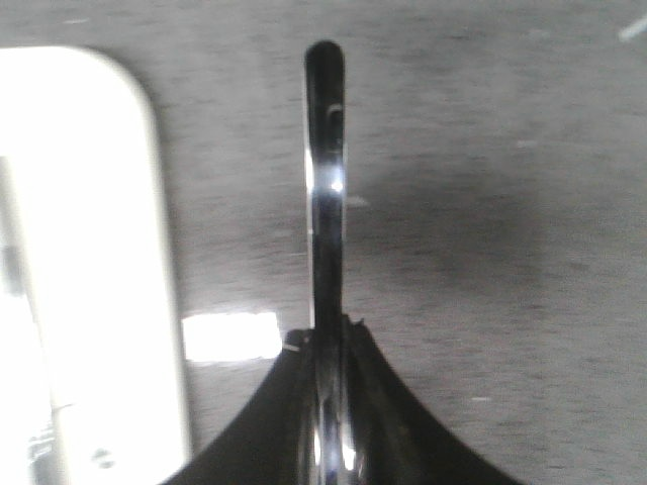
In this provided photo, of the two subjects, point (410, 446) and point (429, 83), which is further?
point (429, 83)

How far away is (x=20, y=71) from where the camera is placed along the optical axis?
0.216m

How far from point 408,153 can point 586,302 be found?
11.0cm

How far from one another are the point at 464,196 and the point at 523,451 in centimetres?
12.4

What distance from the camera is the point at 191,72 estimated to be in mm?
225

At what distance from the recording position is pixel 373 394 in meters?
0.083

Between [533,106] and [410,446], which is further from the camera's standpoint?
[533,106]

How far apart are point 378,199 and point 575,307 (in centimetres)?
10.7

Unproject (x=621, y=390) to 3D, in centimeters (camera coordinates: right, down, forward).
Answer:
(14.4, 7.6, 24.0)

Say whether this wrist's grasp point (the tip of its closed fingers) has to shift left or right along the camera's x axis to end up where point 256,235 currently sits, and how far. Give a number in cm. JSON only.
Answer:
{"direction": "left", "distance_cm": 3.3}

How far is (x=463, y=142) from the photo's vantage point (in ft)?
0.761

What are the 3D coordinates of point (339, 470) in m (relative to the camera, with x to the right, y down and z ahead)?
(0.004, 0.055, 0.114)

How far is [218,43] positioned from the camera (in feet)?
0.738

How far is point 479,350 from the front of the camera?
0.774 ft

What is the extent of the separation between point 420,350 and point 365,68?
0.438ft

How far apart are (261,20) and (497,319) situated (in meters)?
0.176

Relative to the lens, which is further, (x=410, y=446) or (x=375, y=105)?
(x=375, y=105)

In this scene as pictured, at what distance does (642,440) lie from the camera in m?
0.241

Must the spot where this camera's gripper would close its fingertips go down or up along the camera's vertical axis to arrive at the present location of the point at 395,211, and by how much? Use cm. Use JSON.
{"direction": "up", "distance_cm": 4.1}

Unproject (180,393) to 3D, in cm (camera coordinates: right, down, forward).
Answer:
(-6.3, 7.4, 22.7)

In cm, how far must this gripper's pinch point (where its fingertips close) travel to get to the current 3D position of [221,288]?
12.3

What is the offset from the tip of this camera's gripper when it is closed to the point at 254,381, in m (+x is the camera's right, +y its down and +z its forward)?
(-0.034, 0.038, 0.116)

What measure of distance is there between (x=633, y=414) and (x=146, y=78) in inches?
10.90

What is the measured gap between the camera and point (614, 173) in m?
0.235

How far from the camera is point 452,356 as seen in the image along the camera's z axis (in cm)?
23.5
